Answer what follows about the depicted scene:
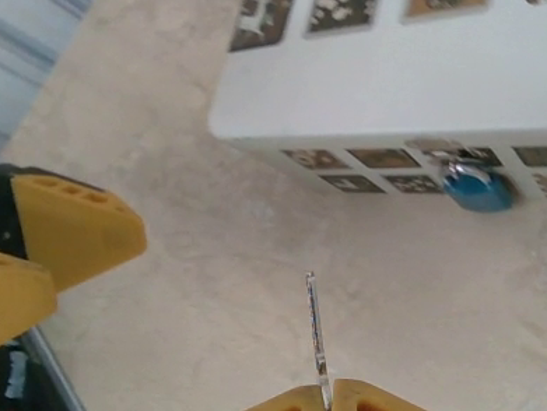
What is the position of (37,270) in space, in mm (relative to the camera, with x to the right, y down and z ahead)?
(-73, 20, 178)

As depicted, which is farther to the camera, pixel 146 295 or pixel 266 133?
pixel 146 295

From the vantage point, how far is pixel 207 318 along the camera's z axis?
35.4cm

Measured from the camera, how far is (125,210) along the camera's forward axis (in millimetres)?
252

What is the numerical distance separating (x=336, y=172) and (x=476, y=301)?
0.307ft

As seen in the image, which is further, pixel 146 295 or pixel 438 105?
pixel 146 295

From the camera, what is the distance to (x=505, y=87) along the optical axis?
7.18 inches

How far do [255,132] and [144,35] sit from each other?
316 millimetres

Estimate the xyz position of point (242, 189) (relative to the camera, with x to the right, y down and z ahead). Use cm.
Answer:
(-2.0, -1.1, 37.3)

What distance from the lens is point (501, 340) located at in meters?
0.235

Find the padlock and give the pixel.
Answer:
(477, 188)

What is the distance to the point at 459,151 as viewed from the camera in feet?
0.687

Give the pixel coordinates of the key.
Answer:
[316, 334]

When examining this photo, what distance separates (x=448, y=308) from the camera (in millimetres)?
256

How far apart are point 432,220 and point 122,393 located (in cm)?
24.2

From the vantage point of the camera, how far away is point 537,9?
7.23 inches

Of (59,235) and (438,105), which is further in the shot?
(59,235)

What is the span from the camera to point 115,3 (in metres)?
0.585

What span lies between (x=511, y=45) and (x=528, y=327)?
0.399 ft
